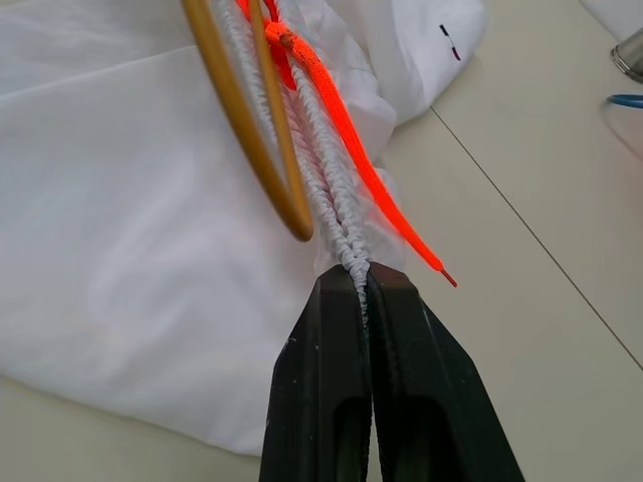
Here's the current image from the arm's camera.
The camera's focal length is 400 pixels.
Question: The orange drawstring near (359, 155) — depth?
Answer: approx. 4.5in

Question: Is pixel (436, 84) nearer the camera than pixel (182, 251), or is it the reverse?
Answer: pixel (182, 251)

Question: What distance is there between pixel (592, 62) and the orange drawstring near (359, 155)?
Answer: approx. 20.0in

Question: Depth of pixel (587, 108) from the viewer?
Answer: approx. 16.1in

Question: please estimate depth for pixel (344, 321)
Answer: approx. 2.7in

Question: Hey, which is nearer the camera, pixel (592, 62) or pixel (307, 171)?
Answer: pixel (307, 171)

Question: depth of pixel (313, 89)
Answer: approx. 4.6in

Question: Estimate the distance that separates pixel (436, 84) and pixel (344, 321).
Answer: approx. 11.3in

